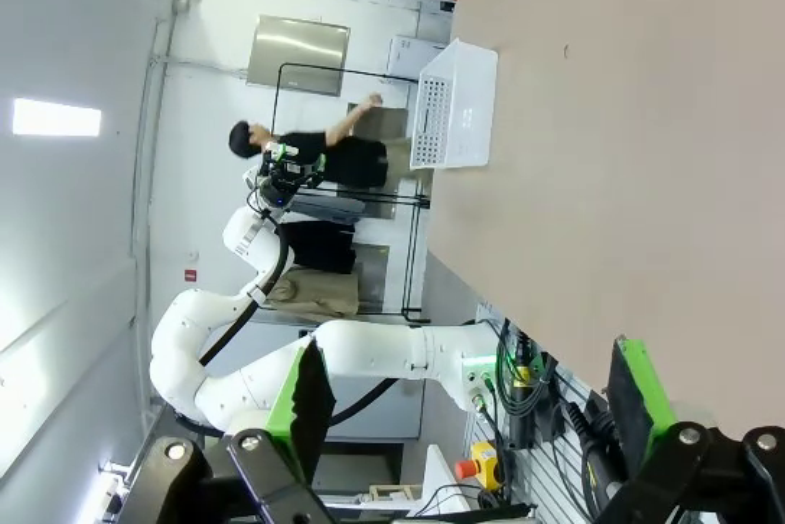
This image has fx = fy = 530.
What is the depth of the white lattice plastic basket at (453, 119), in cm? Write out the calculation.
Real size ≈ 19.9 cm
Opposite edges: (449, 167), (460, 42)
Apparent size = sqrt((460 - 449)^2 + (167 - 42)^2) = 125 px
Distance from the camera = focal length * real size / apparent size = 530 * 19.9 / 125 = 84.4 cm
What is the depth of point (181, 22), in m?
3.598
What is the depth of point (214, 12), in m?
3.671
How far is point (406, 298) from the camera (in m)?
4.222
